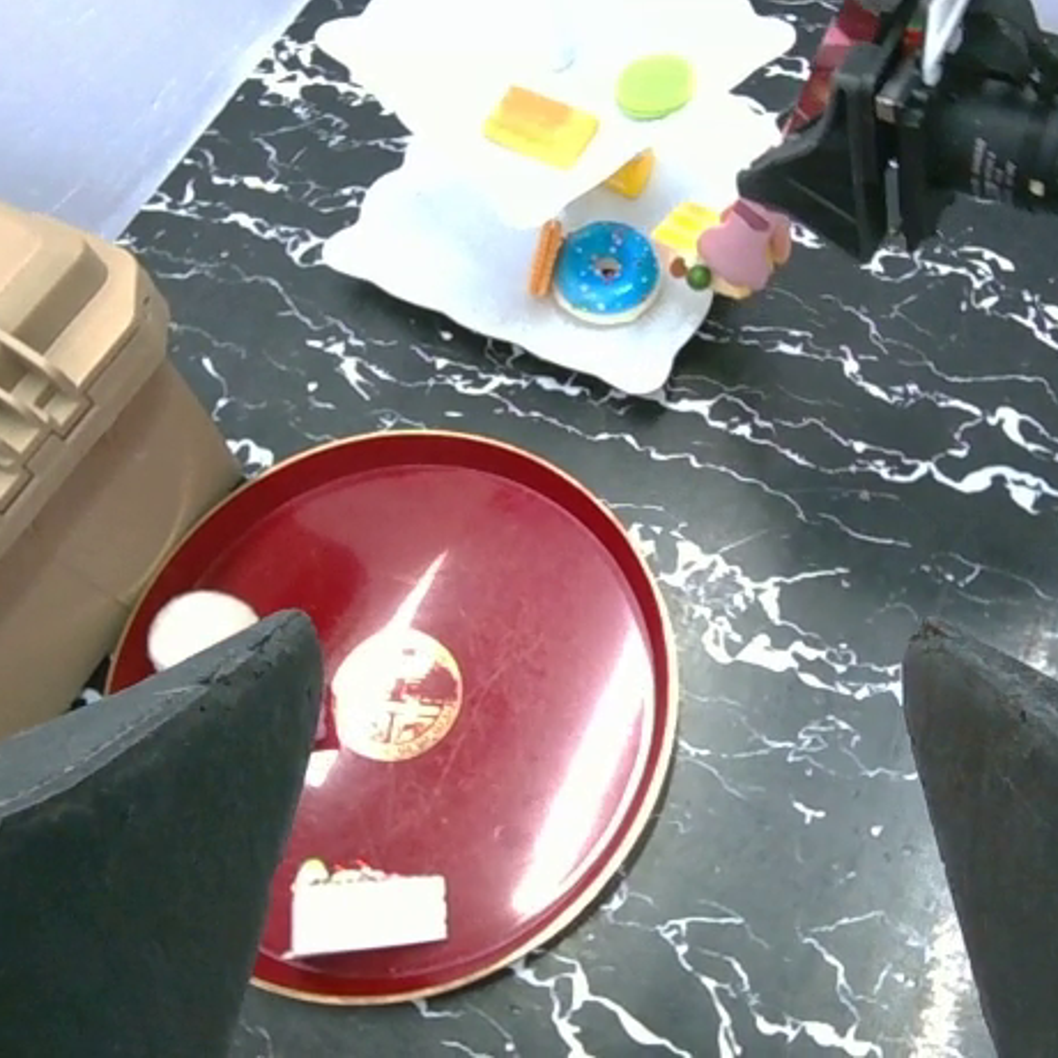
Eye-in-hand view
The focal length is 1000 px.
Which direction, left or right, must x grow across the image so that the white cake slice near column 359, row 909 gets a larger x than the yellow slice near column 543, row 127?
left
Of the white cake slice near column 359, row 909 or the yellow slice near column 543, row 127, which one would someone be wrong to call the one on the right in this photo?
the white cake slice
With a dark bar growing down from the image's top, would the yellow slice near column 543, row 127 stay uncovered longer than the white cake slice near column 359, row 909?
no
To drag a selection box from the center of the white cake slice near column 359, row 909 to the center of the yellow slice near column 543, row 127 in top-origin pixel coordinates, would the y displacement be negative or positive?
negative
